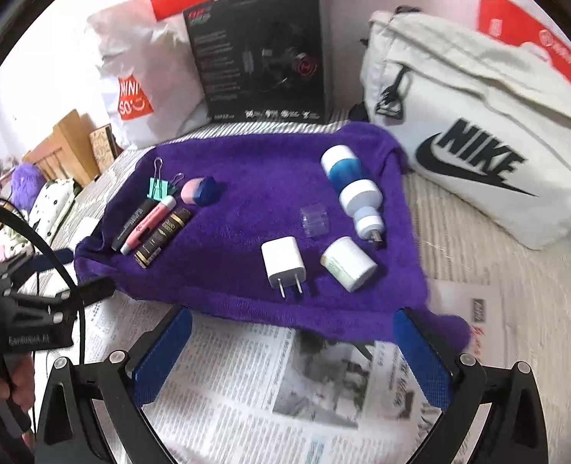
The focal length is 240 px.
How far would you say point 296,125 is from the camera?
1.155 ft

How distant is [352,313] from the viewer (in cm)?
13.3

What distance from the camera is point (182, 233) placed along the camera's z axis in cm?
23.0

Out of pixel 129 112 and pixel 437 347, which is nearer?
pixel 437 347

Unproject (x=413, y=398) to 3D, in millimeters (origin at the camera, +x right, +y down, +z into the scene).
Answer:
(89, 116, 116)

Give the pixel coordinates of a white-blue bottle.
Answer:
(351, 188)

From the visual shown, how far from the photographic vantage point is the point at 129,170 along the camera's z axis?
35.5 cm

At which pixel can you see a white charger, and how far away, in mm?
[284,262], 167 mm

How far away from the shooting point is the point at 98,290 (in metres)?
0.13

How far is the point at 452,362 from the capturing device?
5.6 cm

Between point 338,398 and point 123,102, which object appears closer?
point 338,398

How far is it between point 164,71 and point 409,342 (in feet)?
1.42

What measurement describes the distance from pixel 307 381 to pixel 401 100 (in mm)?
273

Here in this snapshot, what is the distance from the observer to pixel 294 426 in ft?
0.39

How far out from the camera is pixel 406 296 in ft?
0.43

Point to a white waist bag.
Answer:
(480, 132)

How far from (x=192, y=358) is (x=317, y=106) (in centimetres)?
35.5

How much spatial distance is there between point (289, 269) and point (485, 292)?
17.0cm

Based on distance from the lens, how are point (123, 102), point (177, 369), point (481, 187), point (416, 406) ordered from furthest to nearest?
point (123, 102), point (481, 187), point (177, 369), point (416, 406)

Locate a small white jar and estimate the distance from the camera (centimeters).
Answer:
[350, 264], 15.8 centimeters

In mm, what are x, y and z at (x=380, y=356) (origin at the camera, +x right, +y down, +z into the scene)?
(67, 88, 141)

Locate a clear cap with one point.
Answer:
[315, 220]
